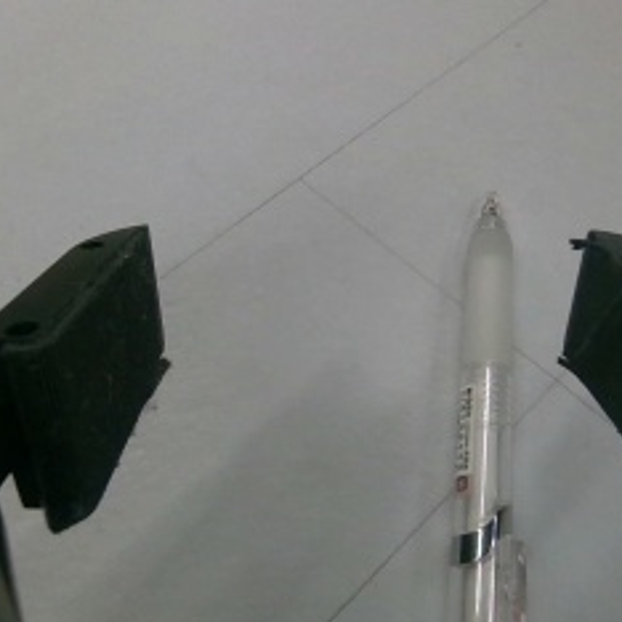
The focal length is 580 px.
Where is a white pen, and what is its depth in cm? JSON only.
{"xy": [490, 551], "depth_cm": 12.0}
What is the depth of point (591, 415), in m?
0.133
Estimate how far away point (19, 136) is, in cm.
19.3
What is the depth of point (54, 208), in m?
0.176
